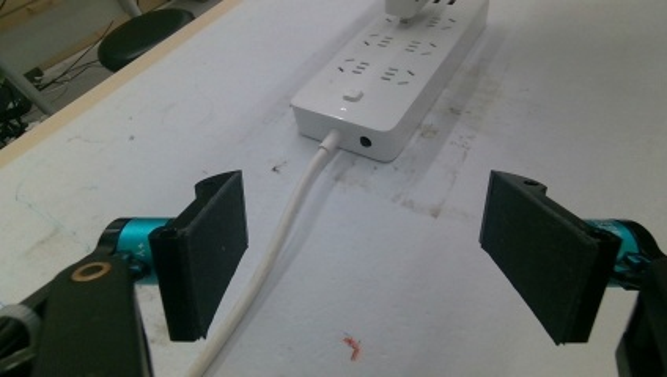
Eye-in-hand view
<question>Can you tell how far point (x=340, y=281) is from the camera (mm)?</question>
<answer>187 millimetres.</answer>
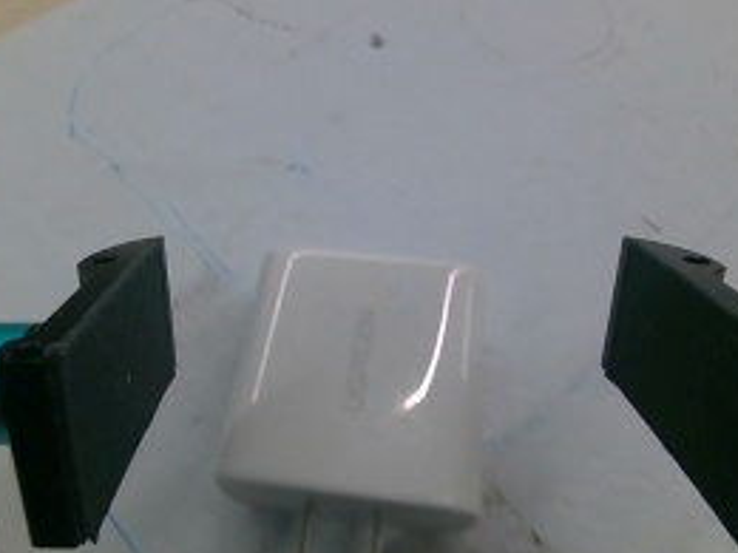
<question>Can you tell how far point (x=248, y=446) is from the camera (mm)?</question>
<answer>105 millimetres.</answer>
